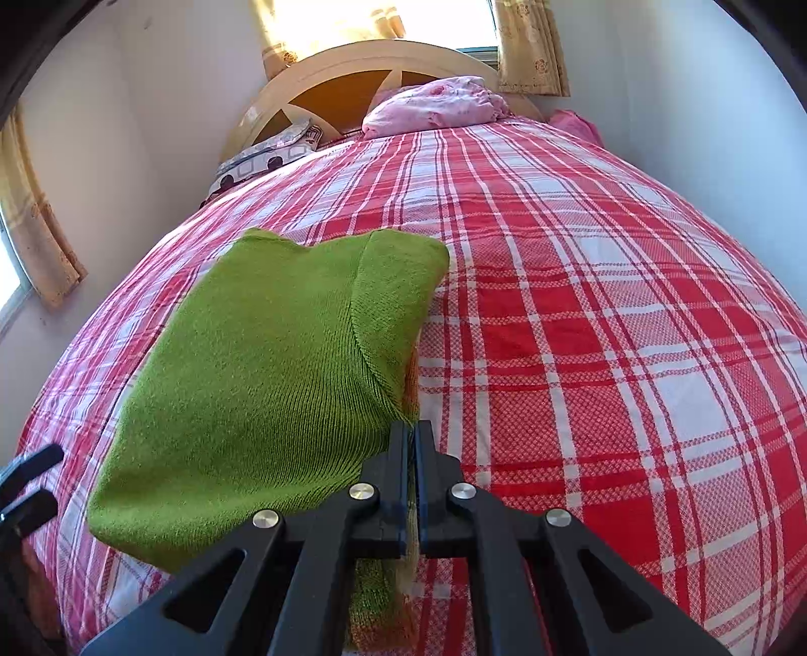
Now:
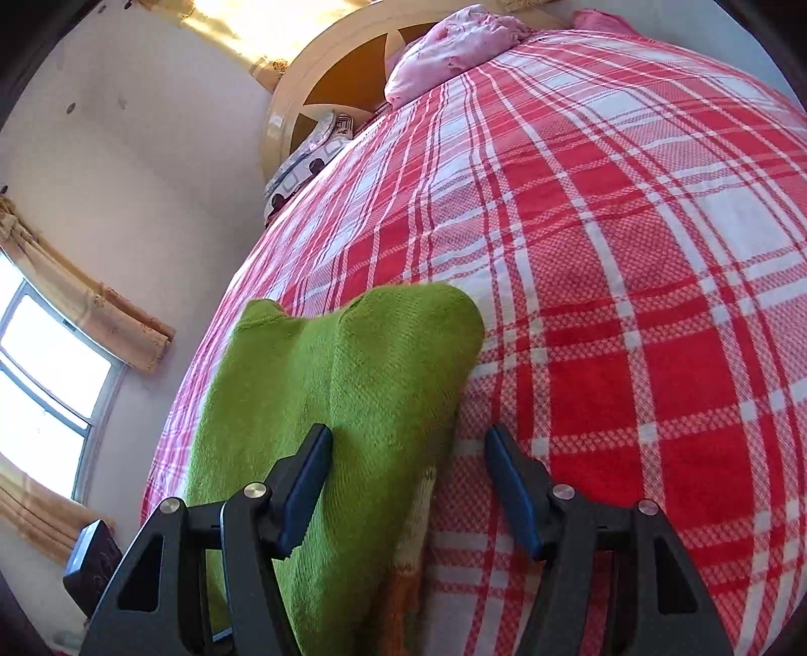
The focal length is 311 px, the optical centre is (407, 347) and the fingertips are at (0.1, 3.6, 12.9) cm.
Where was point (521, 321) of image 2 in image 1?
[461, 270]
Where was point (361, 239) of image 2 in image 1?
[338, 219]
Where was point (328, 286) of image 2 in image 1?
[303, 242]
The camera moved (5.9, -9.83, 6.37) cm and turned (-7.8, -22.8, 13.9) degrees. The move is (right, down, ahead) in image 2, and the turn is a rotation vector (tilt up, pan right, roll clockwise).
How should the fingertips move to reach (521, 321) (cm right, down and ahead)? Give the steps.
In image 1: (461, 270)
Lens distortion: small
With the camera's turn undone = (461, 270) rotated by (7.8, 22.8, -13.9) degrees = (580, 176)
Disparity in y = 176 - 321 = -145 px
Pixels from centre = 176 - 347 = -171 px
Depth = (focal length * move down - pixels from centre * move ahead) / disparity = (311 * (-9.83) - (-171) * 6.37) / (-145) = (-3057.13 - (-1089.27)) / (-145) = -1967.86 / (-145) = 13.6 cm
Right of the camera ~ 5.3 cm
Down from the camera ~ -1.2 cm
Offset = (right, down, depth) - fingertips = (5.3, -1.2, 13.6) - (0.1, 3.6, 12.9) = (5.2, -4.8, 0.7) cm
Between the fingers? no
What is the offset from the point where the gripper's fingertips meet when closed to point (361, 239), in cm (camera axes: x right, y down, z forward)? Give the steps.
In image 1: (338, 219)
Lens distortion: too large to triangulate
Depth ~ 28.9 cm
Right of the camera ~ -4.5 cm
Down from the camera ~ -10.6 cm
Offset = (right, down, depth) - fingertips = (-4.5, -10.6, 28.9) - (0.1, 3.6, 12.9) = (-4.6, -14.2, 16.0) cm
Between the fingers? no
